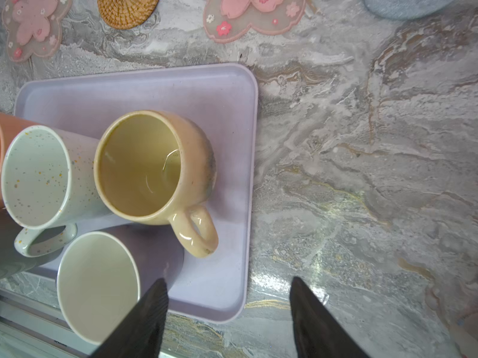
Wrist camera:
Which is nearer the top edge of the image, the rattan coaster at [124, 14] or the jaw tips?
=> the rattan coaster at [124, 14]
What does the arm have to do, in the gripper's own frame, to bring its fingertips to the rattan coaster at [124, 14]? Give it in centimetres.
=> 14.5 centimeters left, 15.2 centimeters up, 28.3 centimeters forward
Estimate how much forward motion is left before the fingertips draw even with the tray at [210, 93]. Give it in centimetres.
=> 19.7 centimeters
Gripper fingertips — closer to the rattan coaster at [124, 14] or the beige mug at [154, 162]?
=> the beige mug
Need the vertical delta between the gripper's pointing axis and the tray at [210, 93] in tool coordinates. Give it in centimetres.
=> 6.2 centimeters up
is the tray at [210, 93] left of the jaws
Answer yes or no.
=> yes
